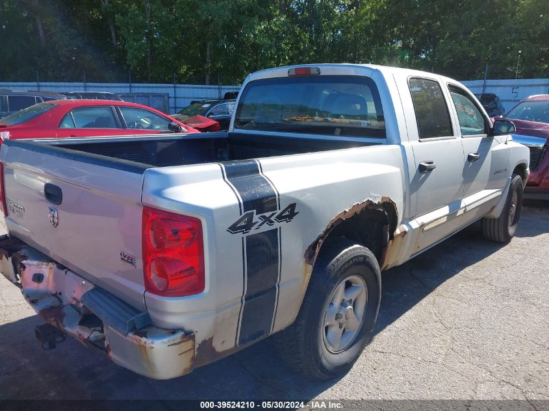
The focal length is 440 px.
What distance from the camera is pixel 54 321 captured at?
2328 mm

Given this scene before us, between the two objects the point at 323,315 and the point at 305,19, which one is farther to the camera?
the point at 305,19

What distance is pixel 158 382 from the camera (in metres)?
2.78

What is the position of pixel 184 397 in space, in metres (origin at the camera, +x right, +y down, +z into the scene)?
(-0.54, 1.16, 2.63)

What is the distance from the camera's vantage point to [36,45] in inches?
1074

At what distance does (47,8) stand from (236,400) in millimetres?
29812

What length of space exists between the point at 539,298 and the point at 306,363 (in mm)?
2707

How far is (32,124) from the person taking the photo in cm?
716

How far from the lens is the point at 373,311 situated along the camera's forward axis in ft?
10.0

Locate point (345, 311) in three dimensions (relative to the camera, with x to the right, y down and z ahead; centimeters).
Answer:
(45, 68, 278)

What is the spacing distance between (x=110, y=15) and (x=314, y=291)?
2833 centimetres

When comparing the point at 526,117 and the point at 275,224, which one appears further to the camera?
the point at 526,117

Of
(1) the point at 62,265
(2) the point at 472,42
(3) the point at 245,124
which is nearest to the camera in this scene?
(1) the point at 62,265

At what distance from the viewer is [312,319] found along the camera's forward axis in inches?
98.0

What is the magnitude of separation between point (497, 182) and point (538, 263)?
1.03 meters

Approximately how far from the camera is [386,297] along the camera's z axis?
401 centimetres

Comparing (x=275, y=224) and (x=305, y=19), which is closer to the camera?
(x=275, y=224)

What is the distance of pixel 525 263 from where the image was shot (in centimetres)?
488

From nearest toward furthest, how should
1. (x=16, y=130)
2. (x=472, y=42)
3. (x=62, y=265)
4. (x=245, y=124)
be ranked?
(x=62, y=265), (x=245, y=124), (x=16, y=130), (x=472, y=42)

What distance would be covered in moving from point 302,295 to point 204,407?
0.90 meters

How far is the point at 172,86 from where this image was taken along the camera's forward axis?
74.4 ft

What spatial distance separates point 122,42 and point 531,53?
2403cm

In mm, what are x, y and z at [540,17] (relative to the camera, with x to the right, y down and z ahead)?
(14263, -10113, 23375)
